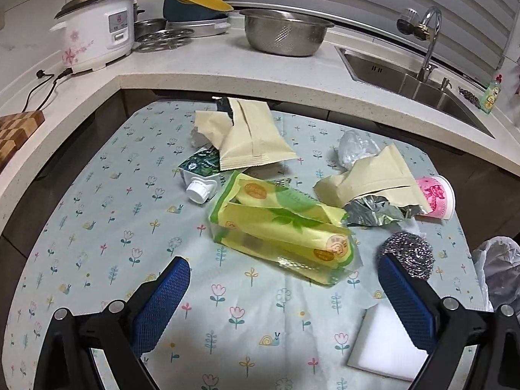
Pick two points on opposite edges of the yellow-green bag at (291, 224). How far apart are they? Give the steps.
Real span ≈ 7.6 cm
Edge pixels: (276, 262), (304, 194)
Apparent span = √((304 - 276)² + (262 - 194)²) = 74 px
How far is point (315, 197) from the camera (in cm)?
32.4
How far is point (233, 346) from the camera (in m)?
0.18
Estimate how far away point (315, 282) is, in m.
0.24
